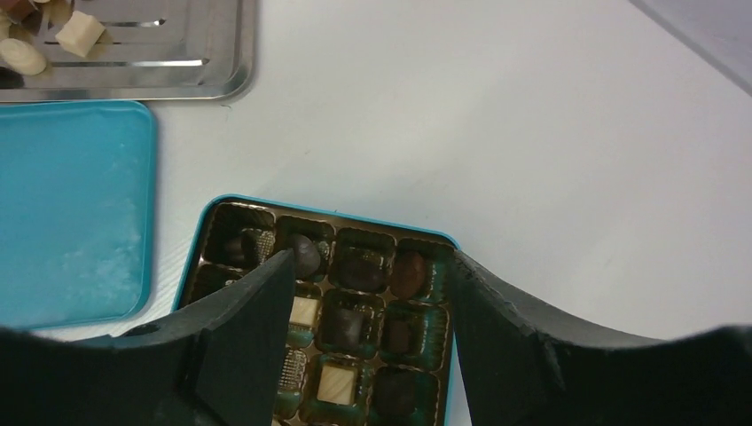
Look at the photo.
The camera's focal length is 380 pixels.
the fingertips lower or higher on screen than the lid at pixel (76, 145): lower
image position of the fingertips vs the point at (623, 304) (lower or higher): higher
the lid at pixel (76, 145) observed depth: 32.3 cm
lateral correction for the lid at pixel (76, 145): left
